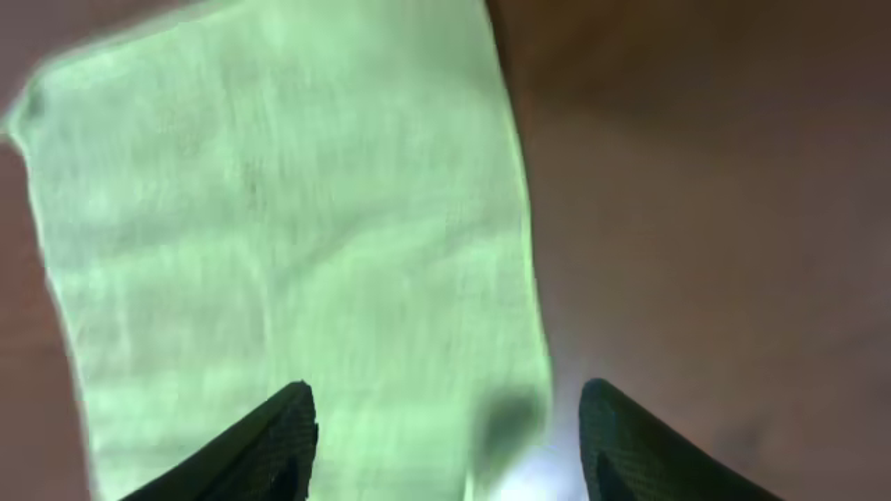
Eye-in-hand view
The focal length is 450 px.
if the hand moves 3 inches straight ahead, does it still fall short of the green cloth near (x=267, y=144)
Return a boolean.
true
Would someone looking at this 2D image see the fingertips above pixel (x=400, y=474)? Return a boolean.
True.
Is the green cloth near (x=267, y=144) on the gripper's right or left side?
Easy: left.
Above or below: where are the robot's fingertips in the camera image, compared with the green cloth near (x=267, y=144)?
The robot's fingertips appear below the green cloth near (x=267, y=144) in the camera image.
